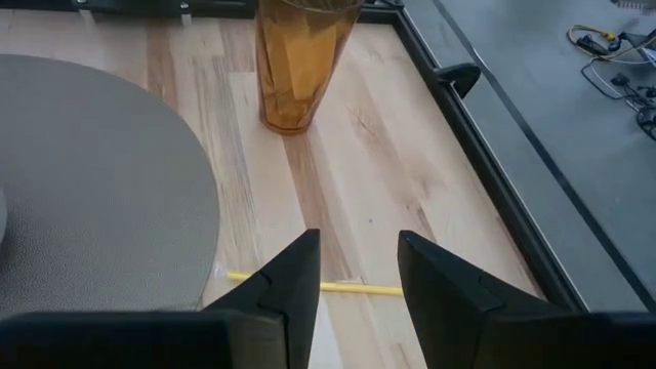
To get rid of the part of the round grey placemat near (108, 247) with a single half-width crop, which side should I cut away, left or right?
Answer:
Left
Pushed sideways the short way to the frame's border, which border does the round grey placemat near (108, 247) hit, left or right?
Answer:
Left
